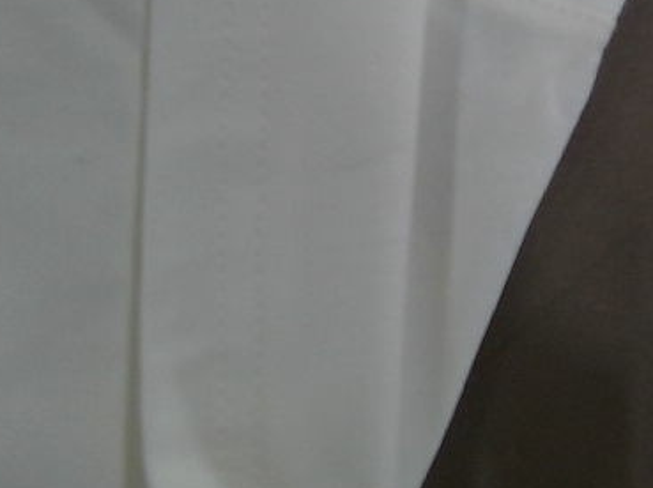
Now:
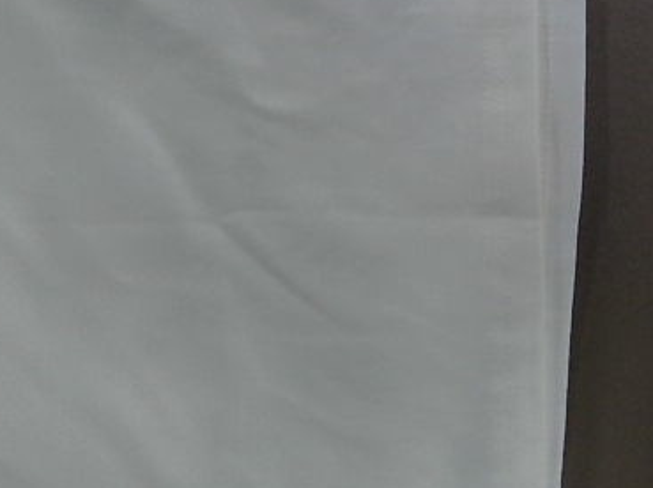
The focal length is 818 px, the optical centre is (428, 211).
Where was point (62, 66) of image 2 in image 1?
out of view
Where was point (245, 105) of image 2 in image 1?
out of view
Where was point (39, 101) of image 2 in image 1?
out of view
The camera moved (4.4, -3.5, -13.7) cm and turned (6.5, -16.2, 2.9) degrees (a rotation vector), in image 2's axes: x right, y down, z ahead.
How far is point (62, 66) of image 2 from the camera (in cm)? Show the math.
Match in image 1: out of view, so can't triangulate
Depth by eye ≈ 29.6 cm
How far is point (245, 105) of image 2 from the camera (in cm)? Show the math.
Match in image 1: out of view, so can't triangulate
Depth by eye ≈ 29.2 cm
